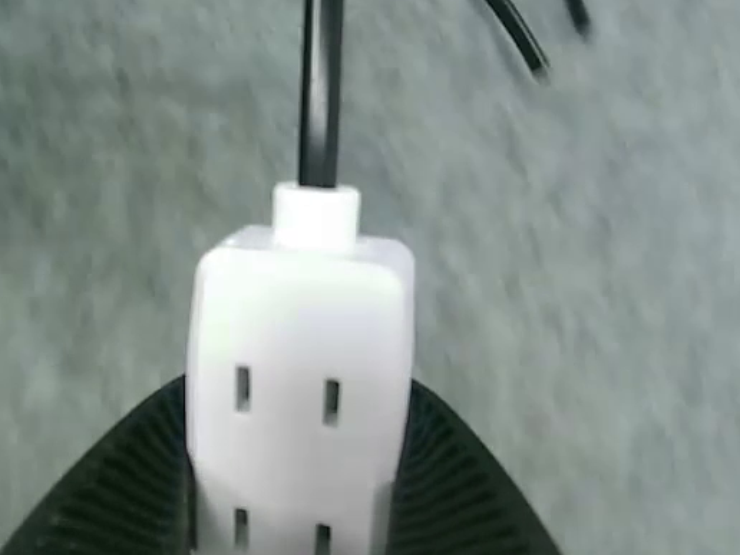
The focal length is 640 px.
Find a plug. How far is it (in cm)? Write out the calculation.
Position in the image: (300, 344)
Edges: (187, 376), (408, 396)
Span in the image = sqrt((408 - 187)^2 + (396 - 376)^2) = 222 px
True span ≈ 3.6 cm
Depth = focal length * true span / span in the image = 640 * 3.6 / 222 = 10.4 cm
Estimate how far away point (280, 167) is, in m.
0.164
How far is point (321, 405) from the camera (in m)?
0.102
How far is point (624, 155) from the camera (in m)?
0.207
